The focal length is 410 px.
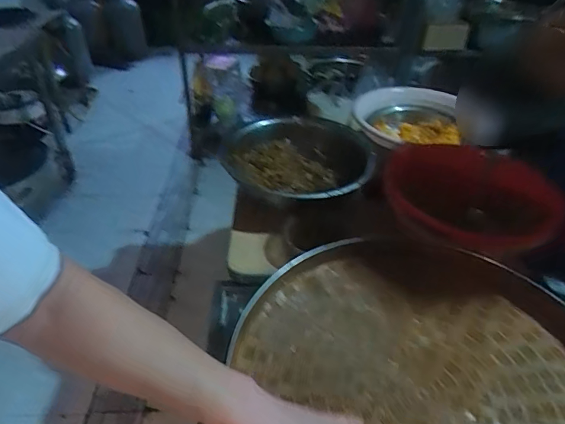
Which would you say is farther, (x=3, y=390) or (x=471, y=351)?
(x=3, y=390)

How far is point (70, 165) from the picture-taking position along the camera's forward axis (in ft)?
6.96

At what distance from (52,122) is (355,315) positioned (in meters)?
2.15

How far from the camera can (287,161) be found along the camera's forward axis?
3.467 ft

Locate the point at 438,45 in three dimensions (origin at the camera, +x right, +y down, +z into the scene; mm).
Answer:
(840, -897, 2230)

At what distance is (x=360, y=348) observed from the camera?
1.869 ft

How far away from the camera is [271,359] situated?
1.811 ft

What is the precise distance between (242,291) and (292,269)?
201 mm

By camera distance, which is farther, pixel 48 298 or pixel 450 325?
pixel 450 325

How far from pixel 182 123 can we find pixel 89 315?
234.9 cm

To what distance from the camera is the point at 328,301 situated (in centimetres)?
62.9

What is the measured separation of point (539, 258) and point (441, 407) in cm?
39.2

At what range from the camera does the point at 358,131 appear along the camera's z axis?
1058 millimetres

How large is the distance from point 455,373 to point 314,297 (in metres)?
0.21

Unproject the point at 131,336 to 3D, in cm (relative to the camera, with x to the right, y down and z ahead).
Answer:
(-14.2, 11.7, 39.0)

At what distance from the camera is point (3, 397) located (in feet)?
4.29

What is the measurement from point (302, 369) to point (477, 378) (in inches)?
8.84

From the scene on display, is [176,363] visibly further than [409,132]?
No

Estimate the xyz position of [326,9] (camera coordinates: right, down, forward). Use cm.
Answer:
(24.6, -112.9, 230.7)

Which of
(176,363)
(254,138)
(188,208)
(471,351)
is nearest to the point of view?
(176,363)

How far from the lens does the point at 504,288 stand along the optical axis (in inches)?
24.58

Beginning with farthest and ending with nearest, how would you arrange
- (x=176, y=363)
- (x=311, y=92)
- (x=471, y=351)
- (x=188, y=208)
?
(x=311, y=92)
(x=188, y=208)
(x=471, y=351)
(x=176, y=363)

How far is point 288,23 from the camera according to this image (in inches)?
79.96
